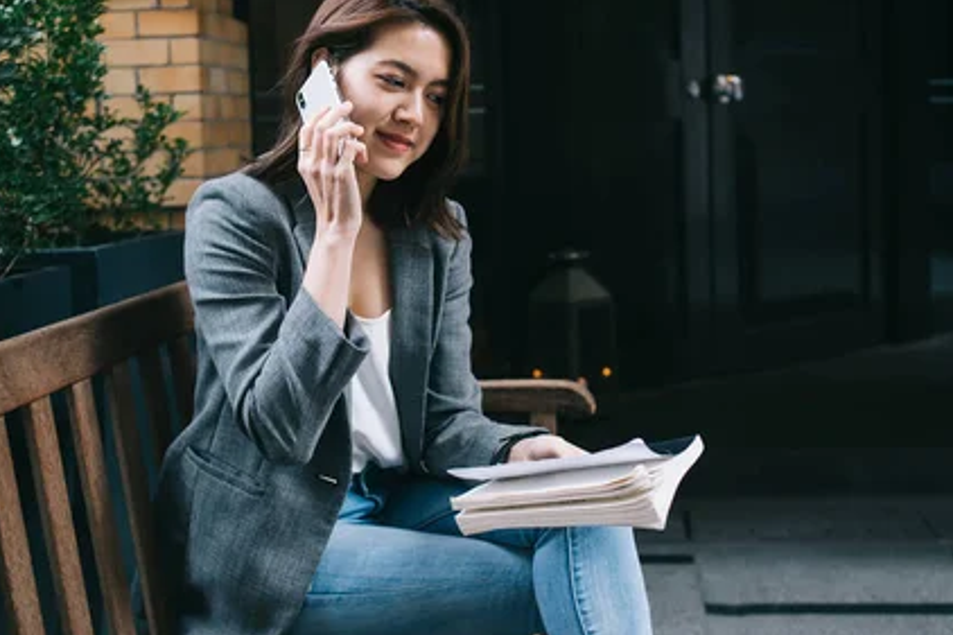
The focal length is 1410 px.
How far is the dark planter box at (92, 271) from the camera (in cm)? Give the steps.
Edges: (22, 265), (182, 242)
Real span ≈ 32.3 cm
Apparent span = √((182 - 22)² + (265 - 242)²) = 162 px
Depth = focal length × real span / apparent span = 1410 × 32.3 / 162 = 281.1 cm
